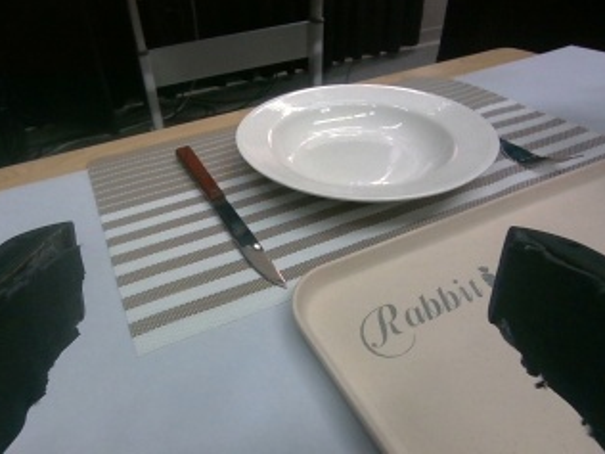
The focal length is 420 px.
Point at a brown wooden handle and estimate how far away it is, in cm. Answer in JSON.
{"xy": [186, 156], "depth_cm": 39.5}
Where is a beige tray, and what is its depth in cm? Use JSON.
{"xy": [433, 382], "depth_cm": 20.5}
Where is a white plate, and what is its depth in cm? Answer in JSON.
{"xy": [360, 142], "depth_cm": 39.6}
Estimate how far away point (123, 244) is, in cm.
31.2
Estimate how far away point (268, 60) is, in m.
1.83
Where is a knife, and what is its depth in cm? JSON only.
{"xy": [251, 248], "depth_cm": 29.6}
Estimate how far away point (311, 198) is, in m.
0.34
